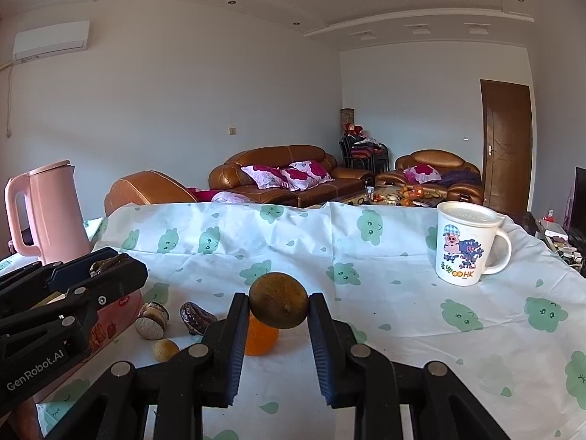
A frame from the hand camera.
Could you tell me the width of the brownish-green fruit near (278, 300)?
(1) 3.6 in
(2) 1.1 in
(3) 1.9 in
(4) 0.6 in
2
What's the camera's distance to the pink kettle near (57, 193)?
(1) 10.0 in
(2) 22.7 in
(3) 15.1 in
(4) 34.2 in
3
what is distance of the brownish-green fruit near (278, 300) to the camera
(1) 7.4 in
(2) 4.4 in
2
